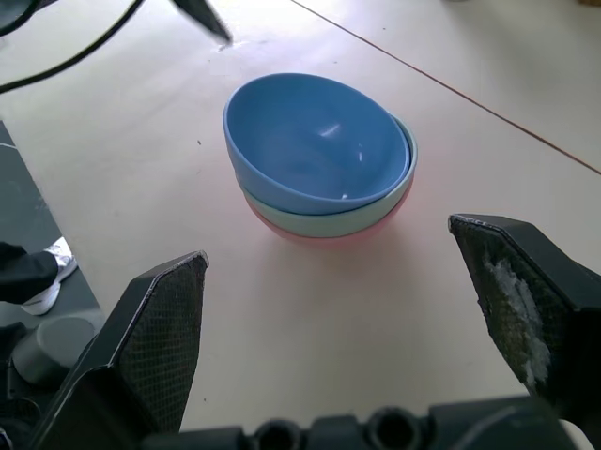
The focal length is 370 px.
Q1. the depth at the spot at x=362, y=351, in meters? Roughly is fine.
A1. About 0.23 m

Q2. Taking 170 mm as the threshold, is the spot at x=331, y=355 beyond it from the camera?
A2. Yep

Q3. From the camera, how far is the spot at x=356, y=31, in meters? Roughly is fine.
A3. About 0.41 m

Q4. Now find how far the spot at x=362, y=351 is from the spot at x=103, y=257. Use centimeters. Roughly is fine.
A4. About 21 cm

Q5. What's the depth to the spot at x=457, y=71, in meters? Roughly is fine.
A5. About 0.37 m

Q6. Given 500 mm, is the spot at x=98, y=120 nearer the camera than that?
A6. Yep

